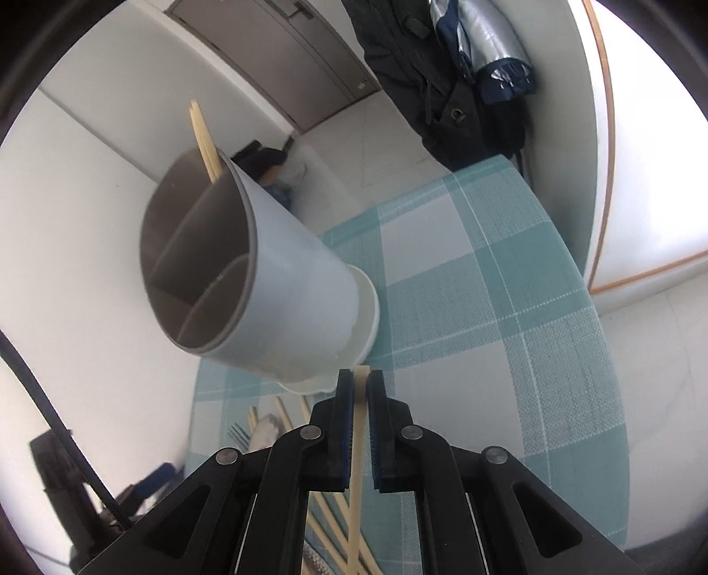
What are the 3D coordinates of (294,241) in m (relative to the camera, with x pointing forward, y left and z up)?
(0.142, 0.037, 0.035)

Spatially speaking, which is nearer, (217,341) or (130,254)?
(217,341)

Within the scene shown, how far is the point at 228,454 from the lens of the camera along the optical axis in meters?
0.063

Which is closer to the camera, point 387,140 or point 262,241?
point 262,241

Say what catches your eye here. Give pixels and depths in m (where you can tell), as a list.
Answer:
- holder (266, 274): 0.122 m
- dark bag (434, 75)

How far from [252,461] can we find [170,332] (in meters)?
0.121

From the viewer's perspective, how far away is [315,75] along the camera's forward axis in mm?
1595

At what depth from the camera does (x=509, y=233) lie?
170mm

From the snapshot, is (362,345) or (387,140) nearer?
(362,345)

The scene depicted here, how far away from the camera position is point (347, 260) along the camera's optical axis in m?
0.258

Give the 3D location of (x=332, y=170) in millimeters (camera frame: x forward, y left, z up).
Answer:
(1331, 159, 731)

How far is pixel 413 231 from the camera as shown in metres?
0.226

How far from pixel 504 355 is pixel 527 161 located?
430 millimetres

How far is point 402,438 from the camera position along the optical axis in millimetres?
73

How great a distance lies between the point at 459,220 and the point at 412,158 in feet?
3.192

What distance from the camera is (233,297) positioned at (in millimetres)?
133

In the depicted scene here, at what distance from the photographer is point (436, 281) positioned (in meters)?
0.190

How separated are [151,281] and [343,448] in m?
0.174
